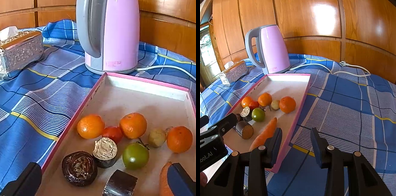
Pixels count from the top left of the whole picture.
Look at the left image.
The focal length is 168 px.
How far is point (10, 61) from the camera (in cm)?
37.9
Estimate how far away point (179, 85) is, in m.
0.37
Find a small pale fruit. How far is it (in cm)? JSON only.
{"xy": [157, 137], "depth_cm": 22.6}
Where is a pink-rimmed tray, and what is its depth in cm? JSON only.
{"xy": [178, 110], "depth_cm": 30.8}
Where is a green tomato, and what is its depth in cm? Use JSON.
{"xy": [135, 156], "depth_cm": 19.1}
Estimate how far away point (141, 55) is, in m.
0.54
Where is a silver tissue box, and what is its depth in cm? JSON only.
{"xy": [13, 52], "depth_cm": 37.8}
